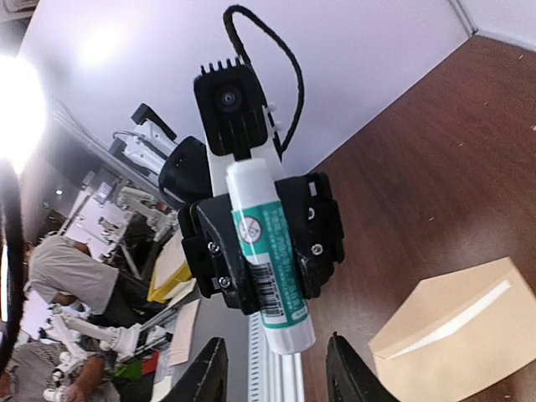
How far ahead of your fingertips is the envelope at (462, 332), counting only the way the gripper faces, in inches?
4 in.
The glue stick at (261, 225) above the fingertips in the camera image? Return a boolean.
True.
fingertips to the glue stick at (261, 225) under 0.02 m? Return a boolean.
False
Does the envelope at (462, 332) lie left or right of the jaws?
Right.
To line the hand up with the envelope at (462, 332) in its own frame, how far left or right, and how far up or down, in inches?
9 in right, 6 in down.
